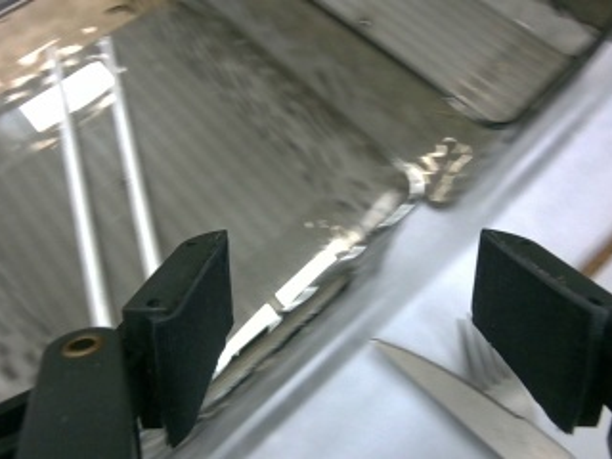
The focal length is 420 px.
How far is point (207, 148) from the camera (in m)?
0.240
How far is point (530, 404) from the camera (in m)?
0.189
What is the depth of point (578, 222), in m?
0.225
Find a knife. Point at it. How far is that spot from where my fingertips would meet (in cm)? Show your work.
Where the fingertips would meet: pixel (356, 257), depth ~ 11.4 cm
Knife: pixel (507, 435), depth ~ 17.8 cm
Ahead = object depth - fingertip depth = 17.8 - 11.4 = 6.4 cm
Right of the fingertips ~ 7.1 cm
Down from the fingertips ~ 8.1 cm
Straight-line distance = sqrt(ahead**2 + right**2 + down**2) = sqrt(6.4**2 + 7.1**2 + 8.1**2) = 12.5 cm
